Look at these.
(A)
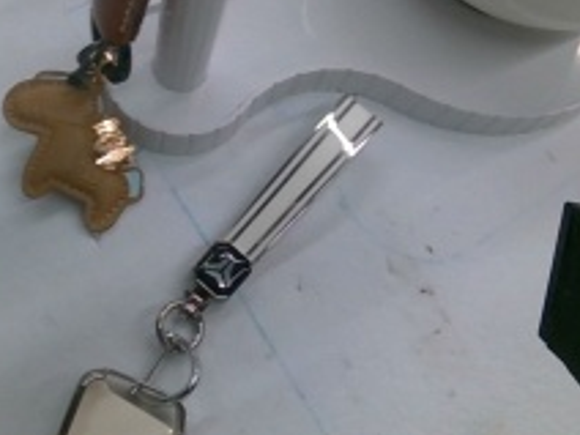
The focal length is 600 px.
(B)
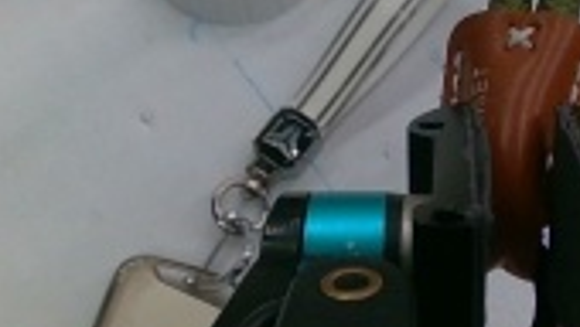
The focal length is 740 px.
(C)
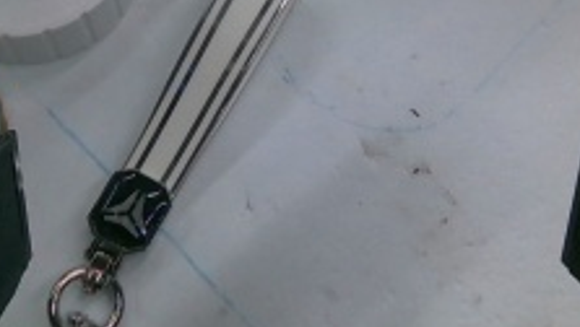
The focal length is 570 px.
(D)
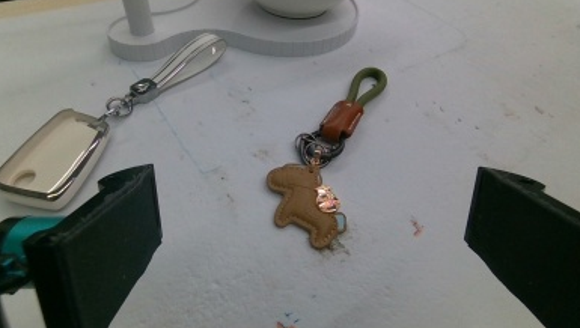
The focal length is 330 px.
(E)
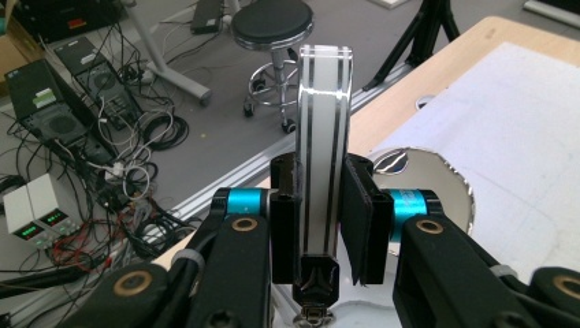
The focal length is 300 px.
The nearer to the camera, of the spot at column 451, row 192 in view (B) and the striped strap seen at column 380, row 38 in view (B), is the spot at column 451, row 192 in view (B).
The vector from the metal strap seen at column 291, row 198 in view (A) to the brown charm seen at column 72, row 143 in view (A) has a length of 8cm.
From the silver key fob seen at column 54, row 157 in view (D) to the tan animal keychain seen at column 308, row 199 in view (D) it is 15cm.
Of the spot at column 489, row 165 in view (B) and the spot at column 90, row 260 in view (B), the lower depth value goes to the spot at column 489, row 165 in view (B).
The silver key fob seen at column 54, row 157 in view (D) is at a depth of 19cm.
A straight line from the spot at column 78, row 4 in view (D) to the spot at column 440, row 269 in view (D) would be 44cm long.
